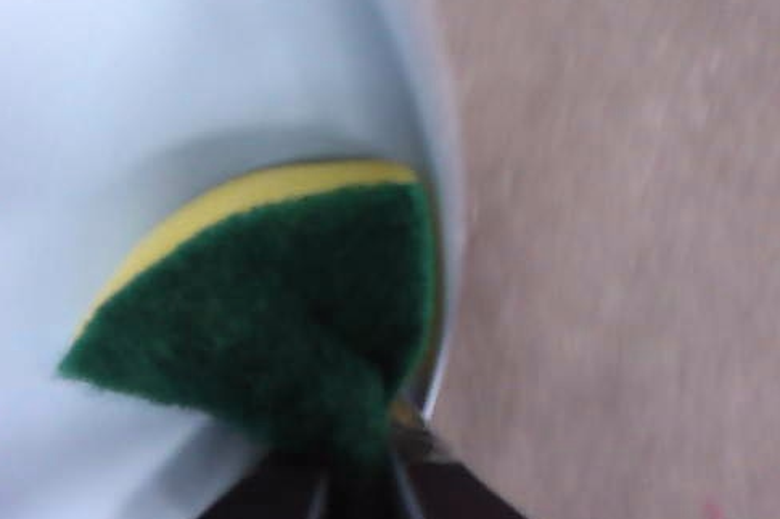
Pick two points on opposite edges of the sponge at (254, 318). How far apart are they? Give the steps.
Real size ~ 5.2 cm
Edge pixels: (220, 419), (308, 164)
Apparent size = sqrt((308 - 220)**2 + (419 - 164)**2) = 270 px
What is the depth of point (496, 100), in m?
0.318
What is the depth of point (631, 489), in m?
0.303
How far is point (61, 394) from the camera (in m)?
0.172
